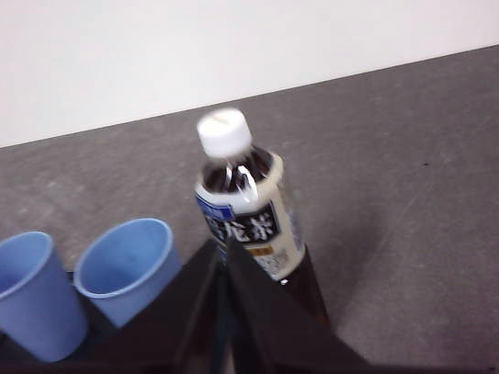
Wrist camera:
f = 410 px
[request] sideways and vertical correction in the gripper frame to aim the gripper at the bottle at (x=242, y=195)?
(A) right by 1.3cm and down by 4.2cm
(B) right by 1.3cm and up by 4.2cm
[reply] (A)
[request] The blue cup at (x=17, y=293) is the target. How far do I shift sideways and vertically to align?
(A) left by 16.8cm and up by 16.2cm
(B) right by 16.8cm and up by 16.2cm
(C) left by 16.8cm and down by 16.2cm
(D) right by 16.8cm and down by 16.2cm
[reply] (C)
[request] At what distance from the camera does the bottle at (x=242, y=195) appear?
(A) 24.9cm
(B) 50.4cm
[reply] (A)
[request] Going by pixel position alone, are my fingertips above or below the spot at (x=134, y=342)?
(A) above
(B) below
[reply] (A)
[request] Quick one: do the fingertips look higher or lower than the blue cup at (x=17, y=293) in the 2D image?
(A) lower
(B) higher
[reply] (B)
